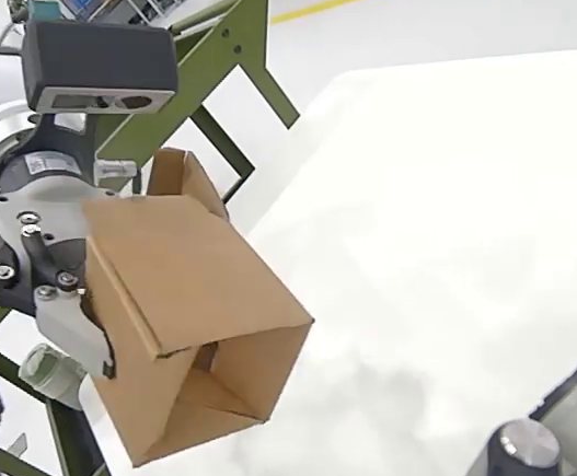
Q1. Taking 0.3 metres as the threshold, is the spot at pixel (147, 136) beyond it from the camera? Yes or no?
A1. yes

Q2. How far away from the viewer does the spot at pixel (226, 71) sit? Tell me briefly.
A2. About 0.716 metres from the camera.

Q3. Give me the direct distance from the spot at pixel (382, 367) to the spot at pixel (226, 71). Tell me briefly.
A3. Looks like 0.477 metres.

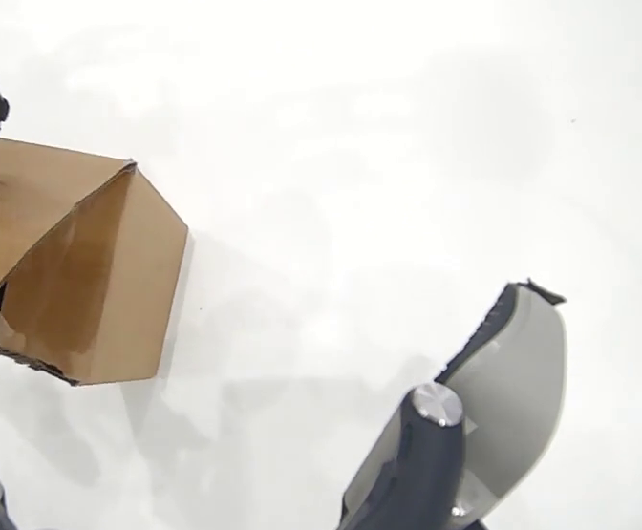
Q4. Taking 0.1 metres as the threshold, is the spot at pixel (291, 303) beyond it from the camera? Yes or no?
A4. yes

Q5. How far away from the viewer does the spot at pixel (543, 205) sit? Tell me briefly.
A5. About 0.235 metres from the camera.

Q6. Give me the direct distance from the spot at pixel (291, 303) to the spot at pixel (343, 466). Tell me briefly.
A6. Looks like 0.077 metres.

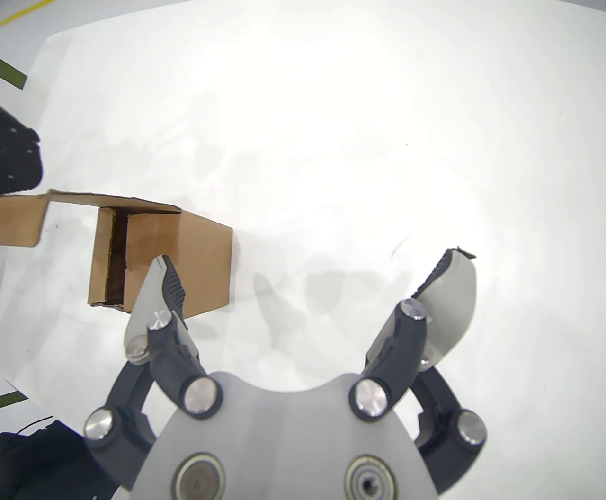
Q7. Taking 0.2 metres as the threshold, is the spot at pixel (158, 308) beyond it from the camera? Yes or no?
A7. no

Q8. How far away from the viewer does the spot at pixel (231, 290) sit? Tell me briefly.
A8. About 0.230 metres from the camera.

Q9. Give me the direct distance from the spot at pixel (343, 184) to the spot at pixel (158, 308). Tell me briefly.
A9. Looks like 0.183 metres.

